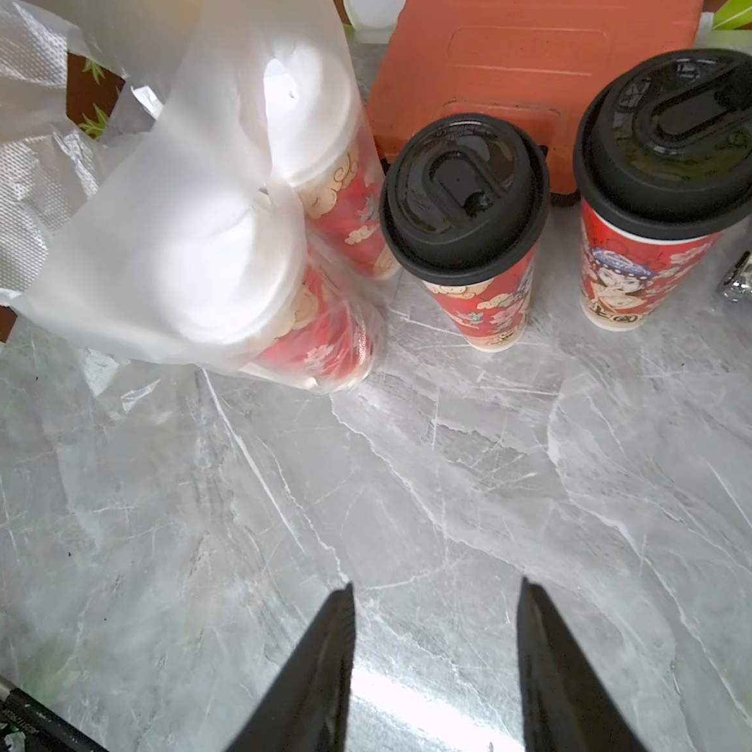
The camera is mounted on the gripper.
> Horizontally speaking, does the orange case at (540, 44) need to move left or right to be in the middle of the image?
Left.
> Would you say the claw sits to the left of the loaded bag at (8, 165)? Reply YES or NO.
NO.
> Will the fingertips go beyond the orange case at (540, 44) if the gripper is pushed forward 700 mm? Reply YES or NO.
YES.
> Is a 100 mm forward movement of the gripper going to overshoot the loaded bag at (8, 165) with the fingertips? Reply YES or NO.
NO.
